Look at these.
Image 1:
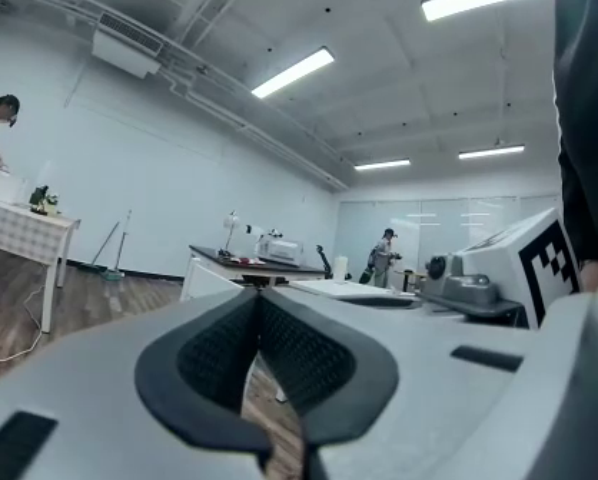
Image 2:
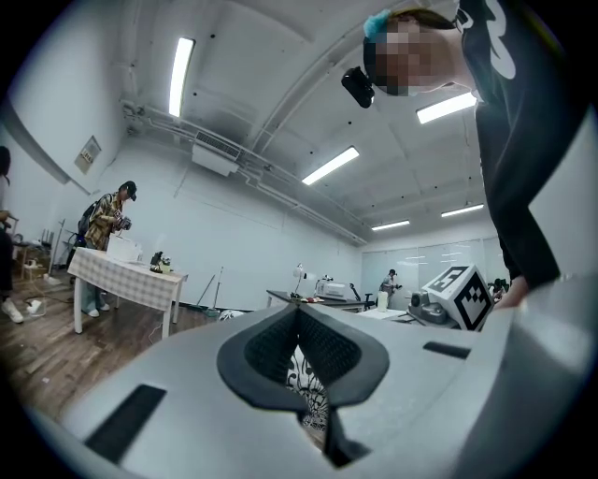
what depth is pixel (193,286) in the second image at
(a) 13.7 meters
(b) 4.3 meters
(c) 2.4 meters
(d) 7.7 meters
c
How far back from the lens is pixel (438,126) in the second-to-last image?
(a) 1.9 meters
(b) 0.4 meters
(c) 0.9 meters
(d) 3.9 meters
d
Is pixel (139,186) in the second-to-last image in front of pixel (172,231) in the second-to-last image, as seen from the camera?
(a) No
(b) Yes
b
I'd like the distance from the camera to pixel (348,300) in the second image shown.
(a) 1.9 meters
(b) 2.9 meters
a
